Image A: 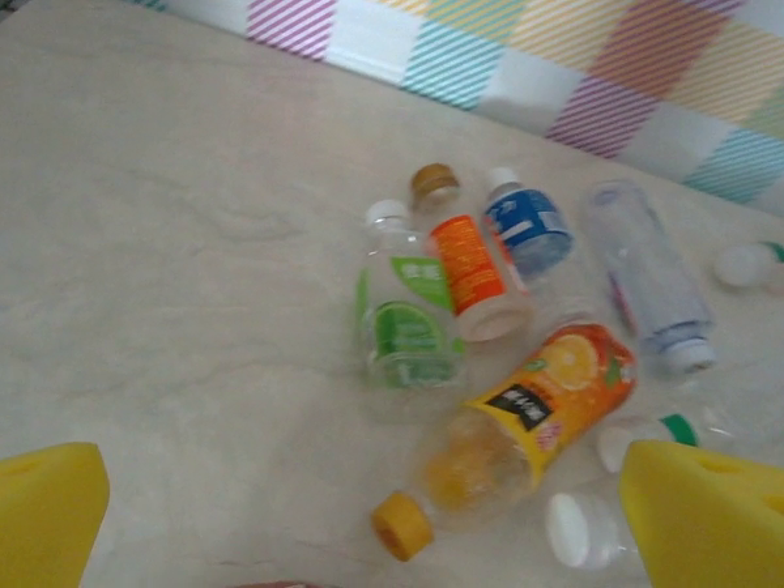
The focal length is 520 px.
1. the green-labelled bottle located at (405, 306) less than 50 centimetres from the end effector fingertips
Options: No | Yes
Yes
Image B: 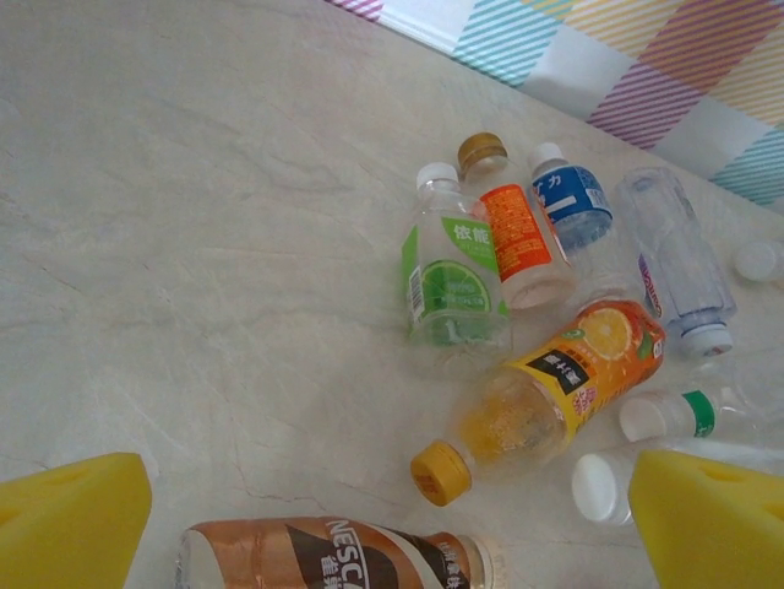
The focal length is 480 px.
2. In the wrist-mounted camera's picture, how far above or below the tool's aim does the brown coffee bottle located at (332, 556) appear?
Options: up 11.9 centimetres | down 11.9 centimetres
down 11.9 centimetres
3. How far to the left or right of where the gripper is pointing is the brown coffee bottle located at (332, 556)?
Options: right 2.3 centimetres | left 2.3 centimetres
left 2.3 centimetres
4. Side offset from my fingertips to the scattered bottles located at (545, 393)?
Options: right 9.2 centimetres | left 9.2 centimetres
right 9.2 centimetres
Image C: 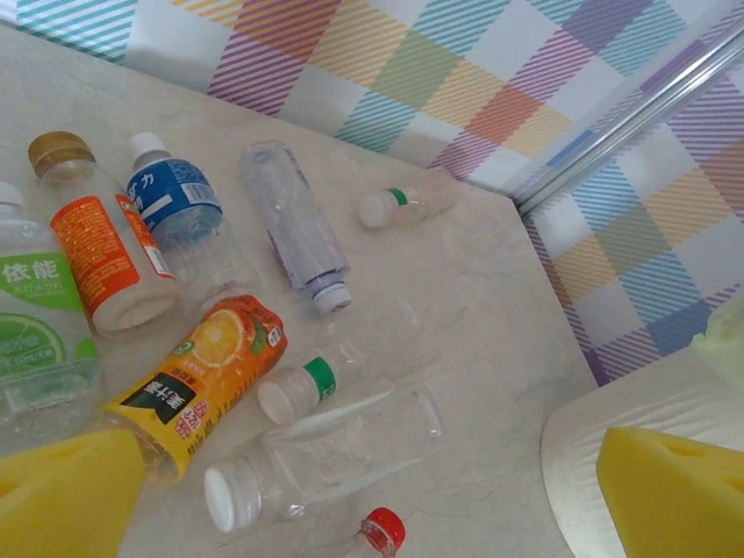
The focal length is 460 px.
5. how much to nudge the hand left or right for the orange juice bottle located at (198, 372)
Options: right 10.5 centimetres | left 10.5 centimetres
left 10.5 centimetres
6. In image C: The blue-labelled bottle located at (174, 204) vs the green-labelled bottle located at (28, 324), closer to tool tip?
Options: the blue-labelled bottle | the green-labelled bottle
the green-labelled bottle
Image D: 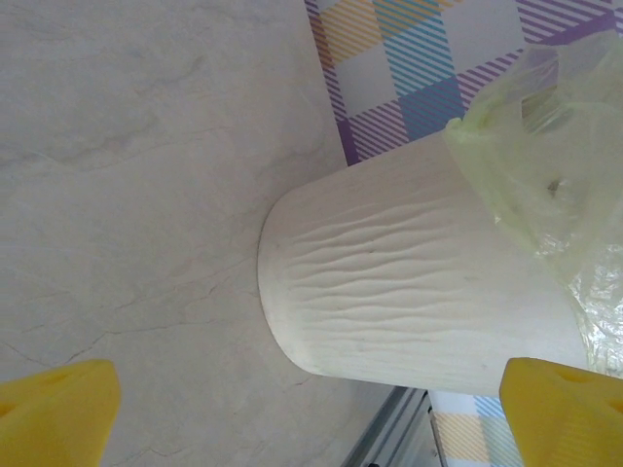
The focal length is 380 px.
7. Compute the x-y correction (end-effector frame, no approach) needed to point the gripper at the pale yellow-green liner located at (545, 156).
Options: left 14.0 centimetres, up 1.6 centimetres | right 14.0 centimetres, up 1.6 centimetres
right 14.0 centimetres, up 1.6 centimetres
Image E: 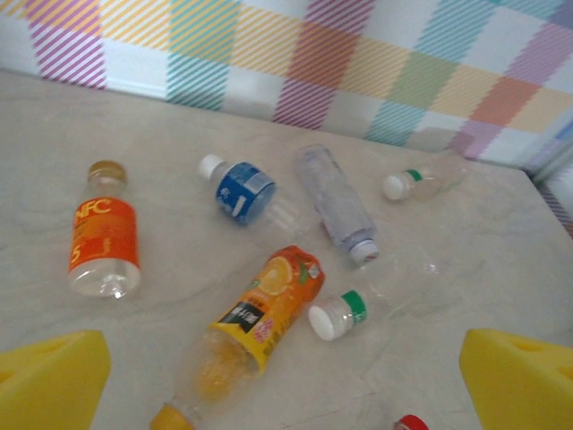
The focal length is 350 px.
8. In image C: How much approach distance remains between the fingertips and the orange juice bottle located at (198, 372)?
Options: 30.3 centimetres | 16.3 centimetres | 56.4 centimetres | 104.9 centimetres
16.3 centimetres
